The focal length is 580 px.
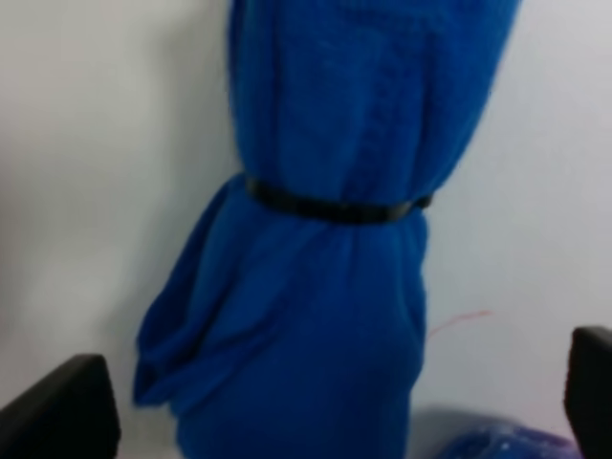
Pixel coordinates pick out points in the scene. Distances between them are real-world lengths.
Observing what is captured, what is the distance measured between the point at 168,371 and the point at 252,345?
2.2cm

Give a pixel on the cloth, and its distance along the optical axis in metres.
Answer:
(325,287), 0.127 metres

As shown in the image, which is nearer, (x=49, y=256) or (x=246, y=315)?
(x=246, y=315)

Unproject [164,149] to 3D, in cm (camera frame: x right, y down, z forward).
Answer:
(-4.1, -2.2, 16.9)

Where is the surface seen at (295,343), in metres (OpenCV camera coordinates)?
(-0.002, 0.026, 0.127)

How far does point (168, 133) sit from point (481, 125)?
0.09 m

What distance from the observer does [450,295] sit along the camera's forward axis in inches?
7.19

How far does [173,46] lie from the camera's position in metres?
0.16

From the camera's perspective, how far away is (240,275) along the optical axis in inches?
5.11

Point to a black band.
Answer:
(335, 207)

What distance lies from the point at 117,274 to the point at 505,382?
0.13m

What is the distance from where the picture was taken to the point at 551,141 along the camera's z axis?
0.566ft

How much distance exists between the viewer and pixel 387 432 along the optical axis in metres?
0.14

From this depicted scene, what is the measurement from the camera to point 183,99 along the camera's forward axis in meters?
0.17

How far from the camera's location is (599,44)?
16.7 cm

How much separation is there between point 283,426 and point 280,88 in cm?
7.4

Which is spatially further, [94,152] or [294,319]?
[94,152]

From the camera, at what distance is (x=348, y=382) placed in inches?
5.11

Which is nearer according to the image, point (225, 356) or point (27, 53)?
point (225, 356)
